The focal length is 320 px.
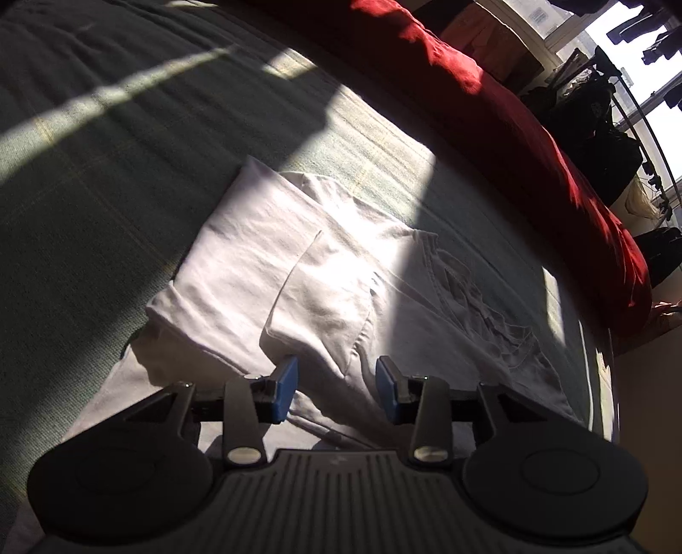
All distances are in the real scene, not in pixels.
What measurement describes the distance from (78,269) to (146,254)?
0.137ft

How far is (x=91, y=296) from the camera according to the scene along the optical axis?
0.12 meters

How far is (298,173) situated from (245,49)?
244 millimetres

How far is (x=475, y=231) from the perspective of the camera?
0.39m

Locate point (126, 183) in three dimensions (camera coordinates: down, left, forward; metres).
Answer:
(-0.066, 0.134, 0.161)

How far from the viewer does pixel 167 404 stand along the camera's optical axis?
0.08 meters

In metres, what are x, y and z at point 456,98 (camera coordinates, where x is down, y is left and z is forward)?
(-0.337, -0.211, 0.466)

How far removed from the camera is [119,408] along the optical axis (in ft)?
0.36

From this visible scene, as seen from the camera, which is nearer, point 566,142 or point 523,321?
point 523,321

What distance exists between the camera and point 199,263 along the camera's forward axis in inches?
6.01

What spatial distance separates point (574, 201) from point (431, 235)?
0.48 m

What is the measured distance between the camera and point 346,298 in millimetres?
207

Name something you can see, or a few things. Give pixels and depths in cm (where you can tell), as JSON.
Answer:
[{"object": "shirt", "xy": [299, 273], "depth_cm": 19.5}, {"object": "folded sleeve", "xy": [324, 298], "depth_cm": 19.6}, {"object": "rack", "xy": [628, 118]}]

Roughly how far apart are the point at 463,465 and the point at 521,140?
62.8 cm

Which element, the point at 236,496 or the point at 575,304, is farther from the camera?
the point at 575,304

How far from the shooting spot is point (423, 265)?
11.08 inches

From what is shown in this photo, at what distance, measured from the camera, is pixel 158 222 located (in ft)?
0.54

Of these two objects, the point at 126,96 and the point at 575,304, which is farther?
the point at 575,304
